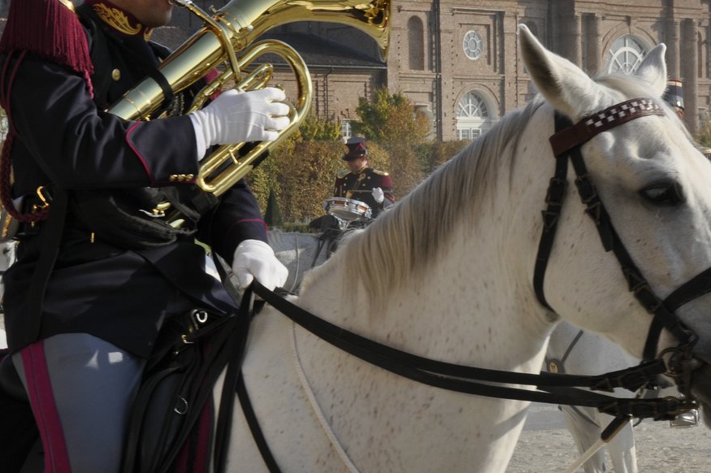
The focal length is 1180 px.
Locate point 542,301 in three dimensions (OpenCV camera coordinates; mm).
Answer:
(398, 138, 2520)

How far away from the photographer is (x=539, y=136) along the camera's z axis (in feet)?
8.32

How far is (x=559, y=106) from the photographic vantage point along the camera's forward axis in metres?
2.45

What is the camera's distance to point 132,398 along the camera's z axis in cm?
283

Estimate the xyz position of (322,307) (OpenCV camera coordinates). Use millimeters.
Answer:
(-81, 172, 2856)

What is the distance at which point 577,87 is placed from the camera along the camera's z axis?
8.05 feet

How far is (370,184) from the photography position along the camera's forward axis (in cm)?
1426

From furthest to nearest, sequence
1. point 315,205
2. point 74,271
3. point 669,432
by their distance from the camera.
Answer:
point 315,205 > point 669,432 > point 74,271

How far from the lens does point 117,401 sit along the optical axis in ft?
9.09

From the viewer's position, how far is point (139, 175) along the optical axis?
2659mm

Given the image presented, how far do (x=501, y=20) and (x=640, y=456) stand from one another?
145 feet

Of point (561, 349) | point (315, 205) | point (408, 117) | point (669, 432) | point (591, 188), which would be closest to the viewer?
point (591, 188)

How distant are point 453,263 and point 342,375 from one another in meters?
0.38

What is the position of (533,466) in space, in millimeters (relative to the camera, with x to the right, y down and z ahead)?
(1497, 1939, 9940)

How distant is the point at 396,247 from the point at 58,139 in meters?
0.80

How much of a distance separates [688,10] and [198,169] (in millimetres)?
56405

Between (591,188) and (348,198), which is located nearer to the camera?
(591,188)

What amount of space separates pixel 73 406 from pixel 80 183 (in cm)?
52

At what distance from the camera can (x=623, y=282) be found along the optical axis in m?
2.38

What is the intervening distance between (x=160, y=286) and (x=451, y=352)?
2.59 ft

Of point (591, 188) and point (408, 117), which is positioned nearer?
point (591, 188)

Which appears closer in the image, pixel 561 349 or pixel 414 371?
pixel 414 371

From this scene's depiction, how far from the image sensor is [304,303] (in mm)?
2894
